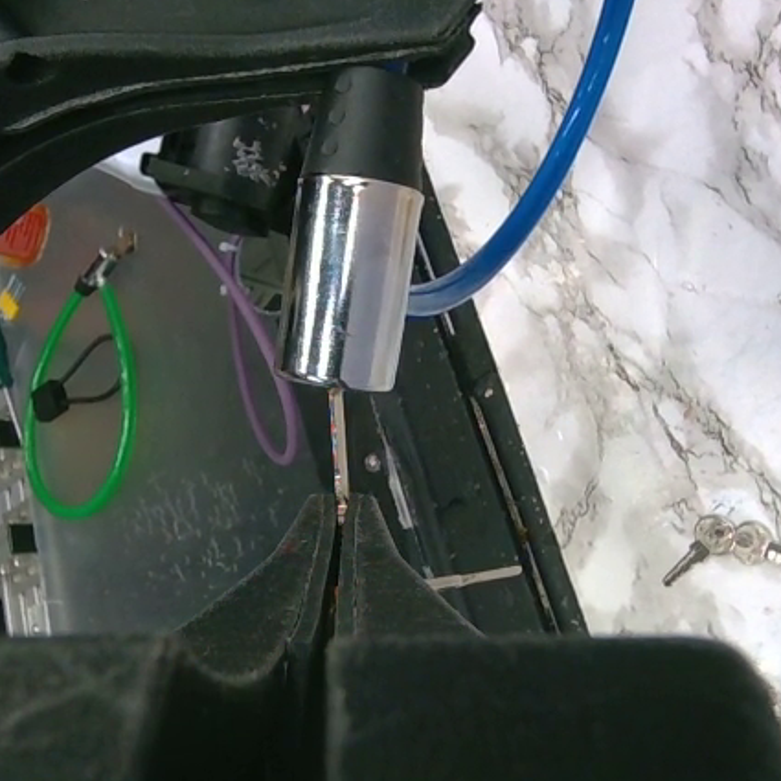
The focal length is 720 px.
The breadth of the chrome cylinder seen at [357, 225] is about 0.02 m.
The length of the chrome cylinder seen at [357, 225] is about 0.04 m.
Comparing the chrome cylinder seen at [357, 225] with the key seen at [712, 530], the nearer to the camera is the chrome cylinder.
